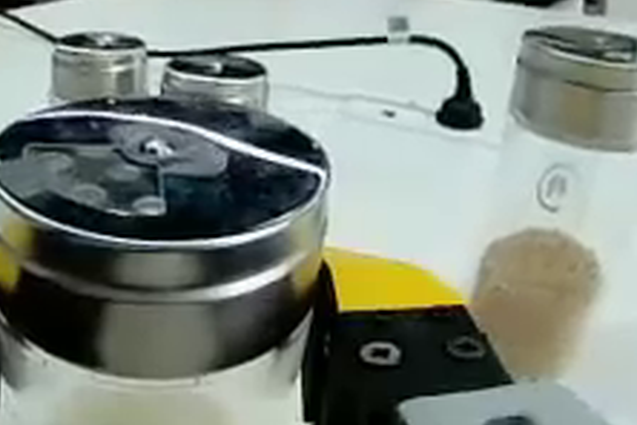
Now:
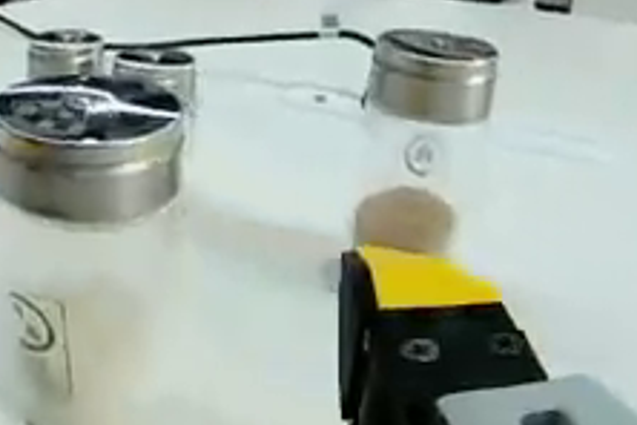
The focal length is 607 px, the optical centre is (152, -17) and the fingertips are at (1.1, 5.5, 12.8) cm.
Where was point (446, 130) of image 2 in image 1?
[596, 156]
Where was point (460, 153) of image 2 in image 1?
[603, 185]
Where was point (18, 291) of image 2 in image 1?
out of view
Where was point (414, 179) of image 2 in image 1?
[546, 217]
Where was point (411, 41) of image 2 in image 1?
[567, 40]
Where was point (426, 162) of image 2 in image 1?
[558, 196]
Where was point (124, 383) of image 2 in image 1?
out of view
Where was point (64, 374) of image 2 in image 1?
out of view
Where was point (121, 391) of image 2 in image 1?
out of view
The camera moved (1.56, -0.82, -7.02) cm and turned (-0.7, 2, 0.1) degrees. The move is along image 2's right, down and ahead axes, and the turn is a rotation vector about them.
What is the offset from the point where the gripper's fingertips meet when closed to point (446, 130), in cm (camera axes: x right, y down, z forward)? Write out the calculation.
Match in image 1: (596, 156)
Lens distortion: too large to triangulate
Depth ≈ 20.5 cm
Right of the camera ≈ 11.1 cm
Down from the camera ≈ 5.6 cm
From the fingertips = (right, down, depth) − fingertips = (11.1, 5.6, 20.5) − (1.1, 5.5, 12.8) = (10.0, 0.1, 7.7) cm
If I closed now, would that point be between the fingertips? no
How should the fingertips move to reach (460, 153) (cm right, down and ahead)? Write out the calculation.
Match in image 1: (603, 185)
Lens distortion: too large to triangulate
Depth ≈ 20.8 cm
Right of the camera ≈ 12.0 cm
Down from the camera ≈ 6.6 cm
From the fingertips = (right, down, depth) − fingertips = (12.0, 6.6, 20.8) − (1.1, 5.5, 12.8) = (10.9, 1.1, 8.0) cm
If I closed now, would that point be between the fingertips? no
